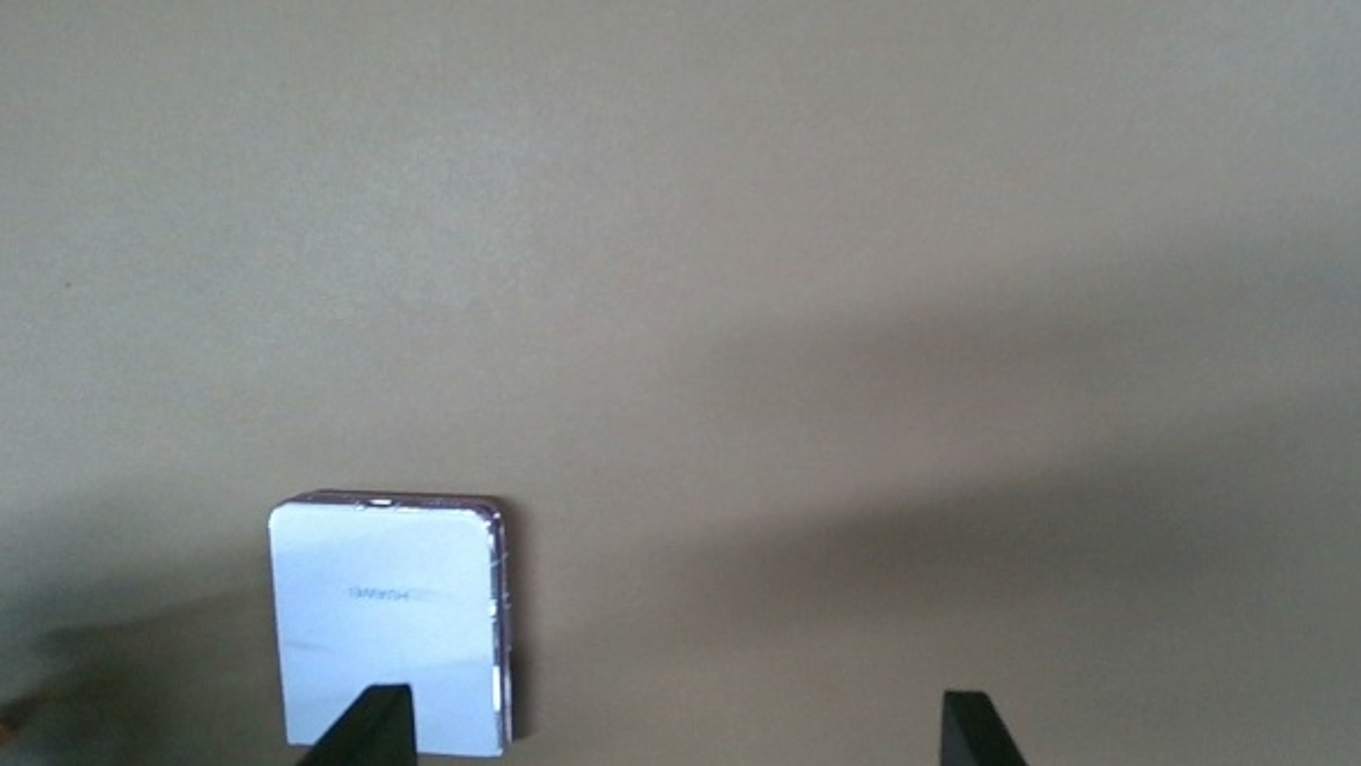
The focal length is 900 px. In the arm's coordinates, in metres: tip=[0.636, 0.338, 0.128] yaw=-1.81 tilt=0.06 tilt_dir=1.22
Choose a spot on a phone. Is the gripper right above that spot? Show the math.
Phone: pixel (387, 579)
Going straight down, the gripper lands at: (734, 525)
Gap right in the picture ≈ -0.112 m
Gap up in the picture ≈ -0.014 m
Picture right, in the arm's axes = (cos(yaw), sin(yaw)) = (cos(-1.81), sin(-1.81)) = (-0.237, -0.972)
Picture up, in the arm's axes = (-sin(yaw), cos(yaw)) = (0.972, -0.237)
Move = gap right * picture right + gap up * picture up = -0.112 * (-0.237, -0.972) + (-0.014) * (0.972, -0.237) = (0.013, 0.112) m
New position = tip + move = (0.636, 0.338) + (0.013, 0.112) = (0.649, 0.450) m
Length of the move = sqrt(0.013^2 + 0.112^2) = 0.113 m
Lined up (within 0.02 m)? 0.113 >= 0.02, so no
